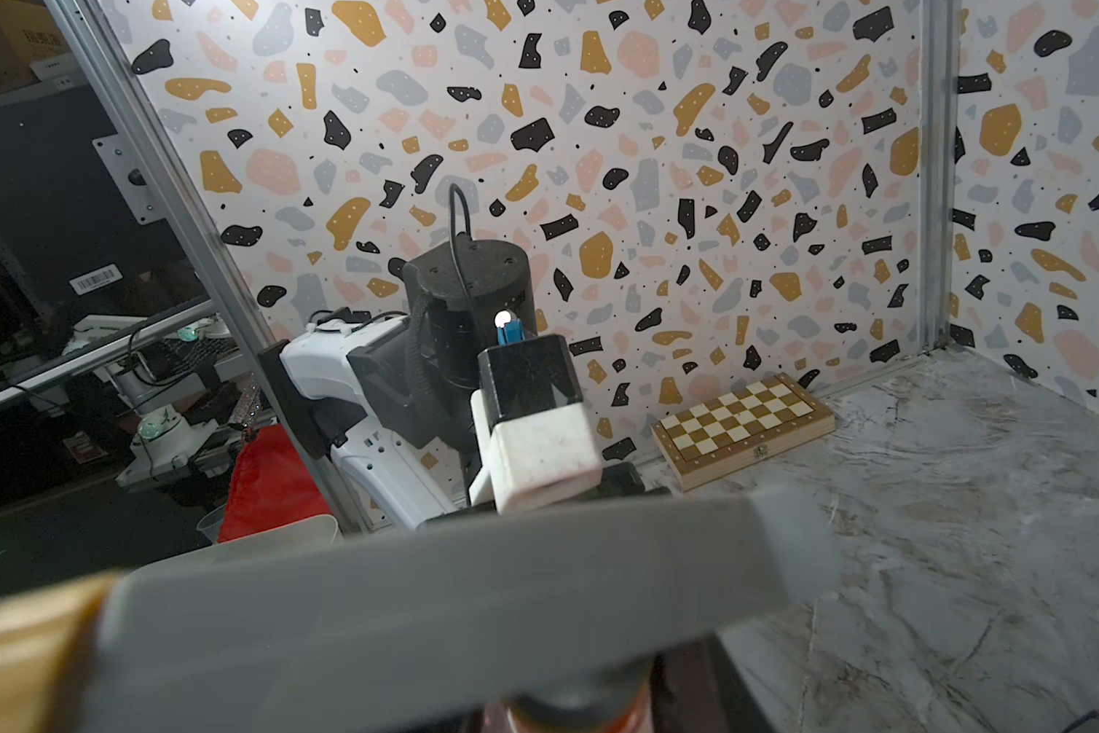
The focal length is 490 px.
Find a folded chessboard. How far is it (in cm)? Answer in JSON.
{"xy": [747, 428], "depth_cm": 72.5}
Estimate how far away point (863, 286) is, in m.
0.819
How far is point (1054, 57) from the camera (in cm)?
57.7
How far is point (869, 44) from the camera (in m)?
0.693
